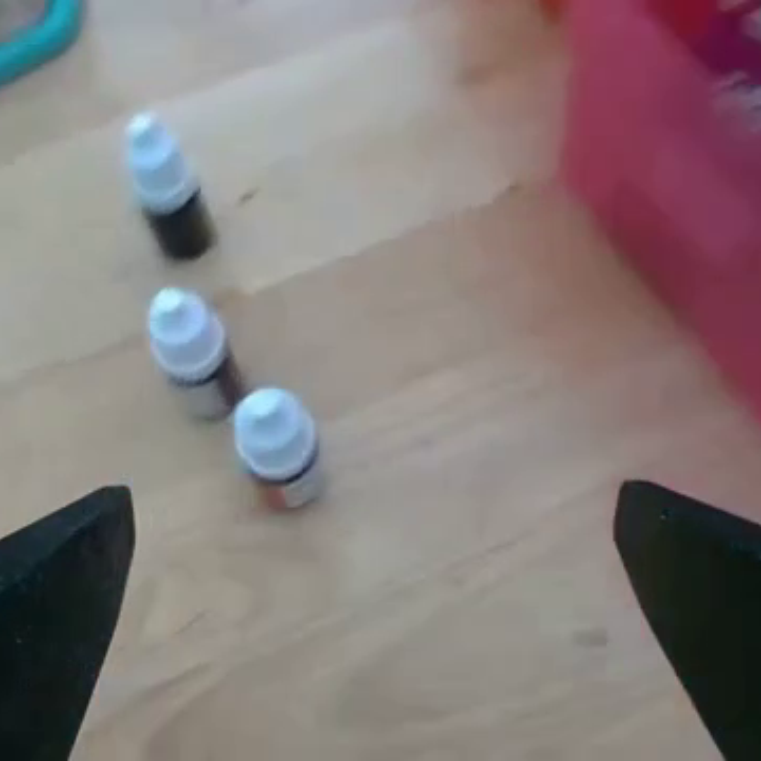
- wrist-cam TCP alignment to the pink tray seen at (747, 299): Right: 94 millimetres / up: 20 millimetres.
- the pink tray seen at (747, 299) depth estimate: 161 millimetres.
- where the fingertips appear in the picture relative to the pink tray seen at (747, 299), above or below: Below.
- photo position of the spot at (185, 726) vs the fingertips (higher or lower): Lower.
